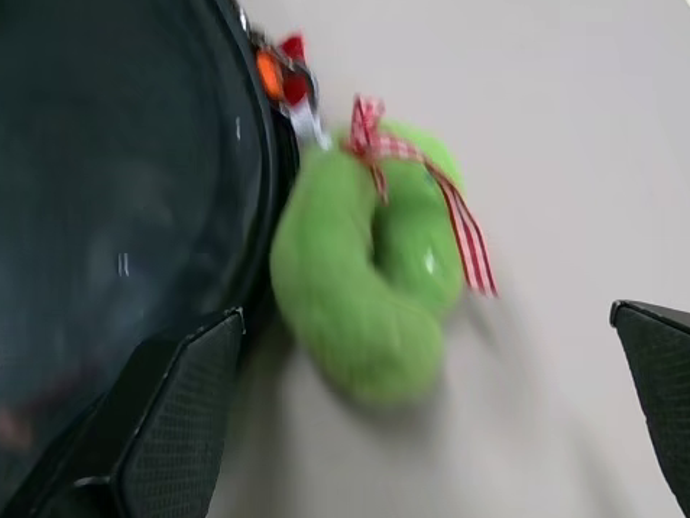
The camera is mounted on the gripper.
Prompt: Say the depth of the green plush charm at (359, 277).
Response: I'd say 124 millimeters.

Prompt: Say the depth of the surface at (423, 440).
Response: I'd say 140 millimeters.

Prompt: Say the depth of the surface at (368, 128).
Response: I'd say 149 millimeters.

